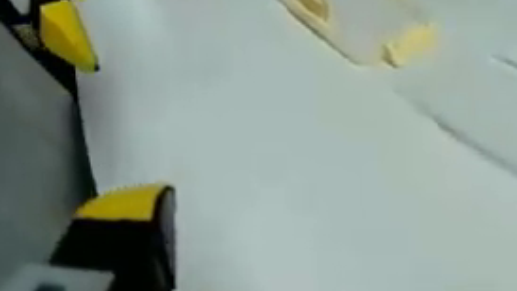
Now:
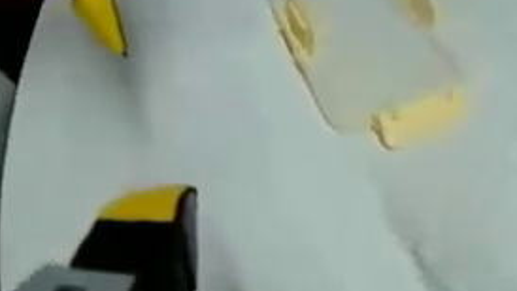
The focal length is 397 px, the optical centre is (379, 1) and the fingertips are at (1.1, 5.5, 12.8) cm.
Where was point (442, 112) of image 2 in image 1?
[426, 39]
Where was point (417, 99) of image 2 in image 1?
[407, 32]
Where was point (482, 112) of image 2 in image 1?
[452, 37]
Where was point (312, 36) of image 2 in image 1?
[326, 7]
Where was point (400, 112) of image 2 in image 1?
[399, 42]
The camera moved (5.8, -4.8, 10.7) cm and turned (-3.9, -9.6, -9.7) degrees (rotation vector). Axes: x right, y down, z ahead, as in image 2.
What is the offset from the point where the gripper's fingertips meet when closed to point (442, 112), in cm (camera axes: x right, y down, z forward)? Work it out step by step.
Match in image 1: (426, 39)
Lens distortion: small
With the camera's turn undone = (426, 39) rotated by (3.9, 9.6, 9.7) degrees = (490, 26)
Disparity in y = 26 - 112 = -86 px
Pixels from centre = 26 - 1 = 25 px
Depth = (focal length * move down - pixels from centre * move ahead) / disparity = (397 * (-4.8) - 25 * 10.7) / (-86) = (-1905.6 - 267.5) / (-86) = -2173.1 / (-86) = 25.3 cm
Right of the camera ≈ 4.1 cm
Down from the camera ≈ 7.3 cm
Offset = (right, down, depth) - fingertips = (4.1, 7.3, 25.3) - (1.1, 5.5, 12.8) = (3.0, 1.8, 12.5) cm
Between the fingers? no
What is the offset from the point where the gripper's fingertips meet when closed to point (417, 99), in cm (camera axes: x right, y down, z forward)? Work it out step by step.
Match in image 1: (407, 32)
Lens distortion: small
With the camera's turn undone = (407, 32) rotated by (3.9, 9.6, 9.7) degrees = (471, 15)
Disparity in y = 15 - 99 = -84 px
Pixels from centre = 15 - 1 = 14 px
Depth = (focal length * move down - pixels from centre * move ahead) / disparity = (397 * (-4.8) - 14 * 10.7) / (-84) = (-1905.6 - 149.8) / (-84) = -2055.4 / (-84) = 24.5 cm
Right of the camera ≈ 2.4 cm
Down from the camera ≈ 6.2 cm
Offset = (right, down, depth) - fingertips = (2.4, 6.2, 24.5) - (1.1, 5.5, 12.8) = (1.3, 0.7, 11.7) cm
Between the fingers? no
